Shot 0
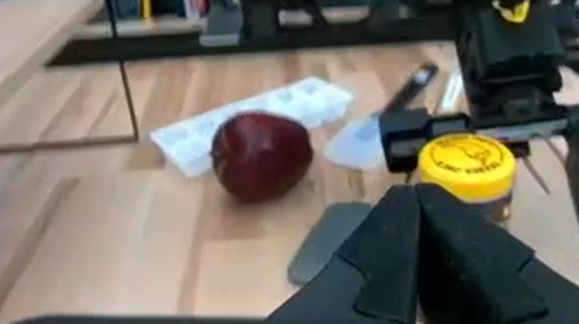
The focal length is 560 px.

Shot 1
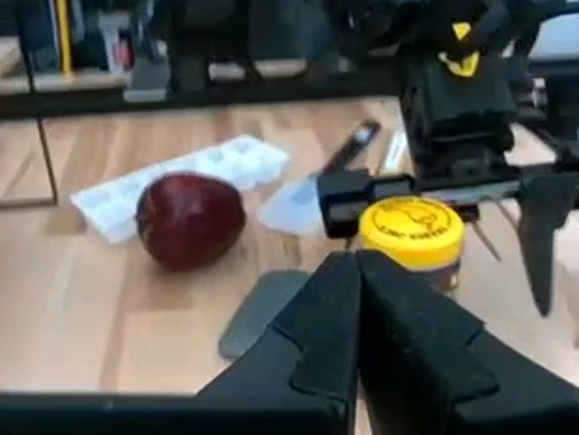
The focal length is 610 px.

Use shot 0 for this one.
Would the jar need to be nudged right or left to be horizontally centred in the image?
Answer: left
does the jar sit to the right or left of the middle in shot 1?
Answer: right
